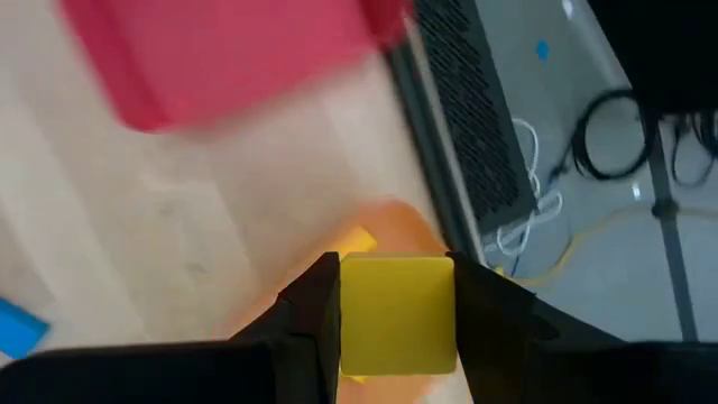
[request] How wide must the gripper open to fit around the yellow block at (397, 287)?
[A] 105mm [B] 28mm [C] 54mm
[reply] B
